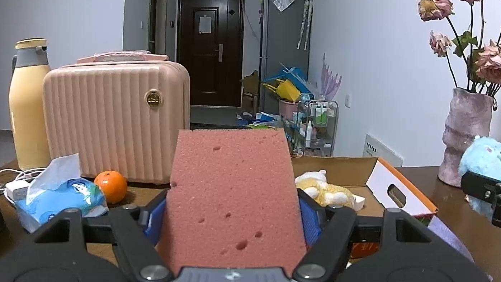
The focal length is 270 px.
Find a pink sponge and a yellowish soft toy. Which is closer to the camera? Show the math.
Pink sponge: at (232, 206), depth ≈ 12.6 cm
Yellowish soft toy: at (313, 184), depth ≈ 42.6 cm
Depths: 12.6 < 42.6
Answer: pink sponge
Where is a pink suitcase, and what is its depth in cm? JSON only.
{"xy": [118, 114], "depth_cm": 46.2}
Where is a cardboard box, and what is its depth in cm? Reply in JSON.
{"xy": [369, 177], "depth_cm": 52.5}
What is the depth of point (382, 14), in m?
1.277
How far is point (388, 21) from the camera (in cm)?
121.8
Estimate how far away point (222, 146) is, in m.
0.157
